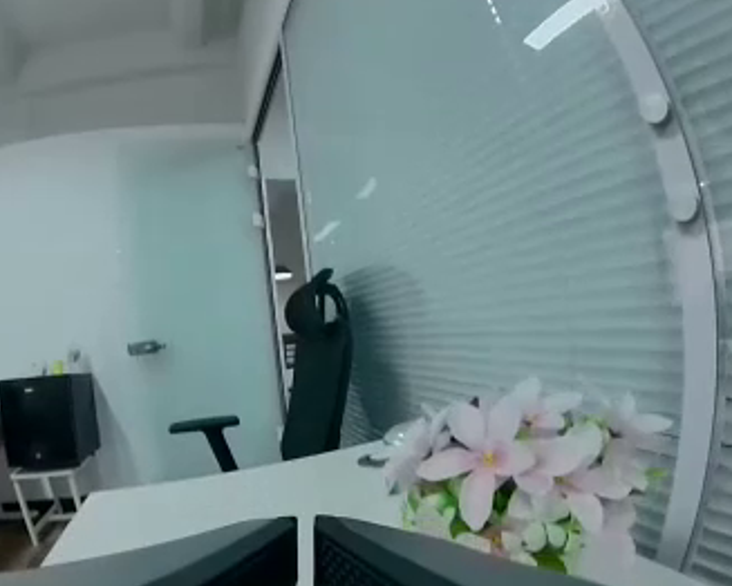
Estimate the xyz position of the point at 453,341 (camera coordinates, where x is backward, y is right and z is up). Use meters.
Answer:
(-0.619, 0.162, -0.086)

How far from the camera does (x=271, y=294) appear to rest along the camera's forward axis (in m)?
2.15

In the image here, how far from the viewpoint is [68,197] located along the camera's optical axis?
167.6 cm

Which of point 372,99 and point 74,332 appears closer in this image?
point 372,99

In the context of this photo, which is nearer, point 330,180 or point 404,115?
point 404,115

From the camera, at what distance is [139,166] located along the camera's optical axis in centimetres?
190.8

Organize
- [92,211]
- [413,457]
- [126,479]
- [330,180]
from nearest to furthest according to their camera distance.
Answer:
[413,457]
[330,180]
[126,479]
[92,211]

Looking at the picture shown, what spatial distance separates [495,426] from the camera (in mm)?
186

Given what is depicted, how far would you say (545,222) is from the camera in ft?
1.45

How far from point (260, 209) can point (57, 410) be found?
1.74 m

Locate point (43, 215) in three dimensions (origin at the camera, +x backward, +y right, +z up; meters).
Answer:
(-1.590, -1.999, 0.590)

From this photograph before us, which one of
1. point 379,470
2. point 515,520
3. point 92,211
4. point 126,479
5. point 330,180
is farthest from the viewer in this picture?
point 92,211

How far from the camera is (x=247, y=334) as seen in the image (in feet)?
6.71

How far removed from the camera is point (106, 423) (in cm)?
157.7

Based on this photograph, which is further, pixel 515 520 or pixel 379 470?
pixel 379 470

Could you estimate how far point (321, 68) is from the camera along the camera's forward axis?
41.69 inches

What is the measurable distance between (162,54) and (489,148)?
290.8cm

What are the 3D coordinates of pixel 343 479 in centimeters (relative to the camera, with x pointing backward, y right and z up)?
(-49.4, -3.0, -30.2)

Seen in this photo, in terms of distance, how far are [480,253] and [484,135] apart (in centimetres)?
18.7

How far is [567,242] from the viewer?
412 millimetres

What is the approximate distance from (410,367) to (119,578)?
719 mm

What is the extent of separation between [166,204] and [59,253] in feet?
2.49

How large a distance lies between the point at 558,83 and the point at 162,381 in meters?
2.18
